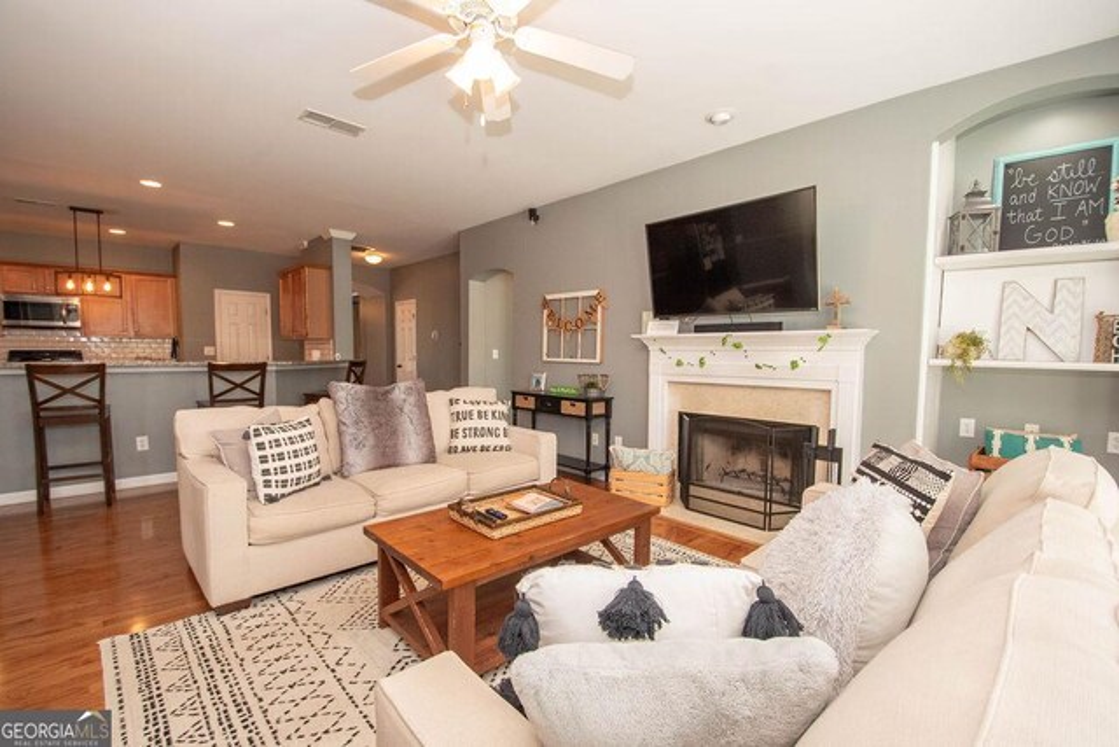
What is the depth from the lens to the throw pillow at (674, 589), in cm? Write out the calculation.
Edge pixels: (517, 590), (760, 580)
True span across the line of sight ≈ 40.1 cm
Span in pixels = √((760 − 517)² + (590 − 580)²) = 243 px
Focal length ≈ 490 px
Distance = focal length × true span / span in pixels = 490 × 40.1 / 243 = 80.9 cm
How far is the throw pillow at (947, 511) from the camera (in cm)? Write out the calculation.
Edge pixels: (904, 444), (934, 576)
True span across the line of sight ≈ 38.3 cm
Span in pixels = √((934 − 904)² + (576 − 444)²) = 135 px
Distance = focal length × true span / span in pixels = 490 × 38.3 / 135 = 139.0 cm
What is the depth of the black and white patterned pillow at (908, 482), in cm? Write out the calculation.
Edge pixels: (867, 451), (942, 509)
True span across the line of sight ≈ 28.0 cm
Span in pixels = √((942 − 867)² + (509 − 451)²) = 95 px
Distance = focal length × true span / span in pixels = 490 × 28.0 / 95 = 144.4 cm
